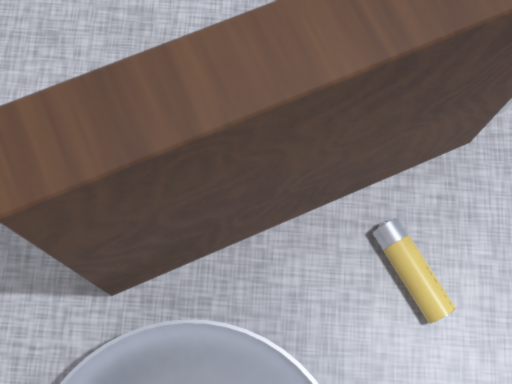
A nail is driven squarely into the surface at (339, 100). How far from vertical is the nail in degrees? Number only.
90

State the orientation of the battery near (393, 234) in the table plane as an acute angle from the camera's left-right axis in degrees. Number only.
60

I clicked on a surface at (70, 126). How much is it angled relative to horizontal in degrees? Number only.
0

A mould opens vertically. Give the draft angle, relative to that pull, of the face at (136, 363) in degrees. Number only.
50

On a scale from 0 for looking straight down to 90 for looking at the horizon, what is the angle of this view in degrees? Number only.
16

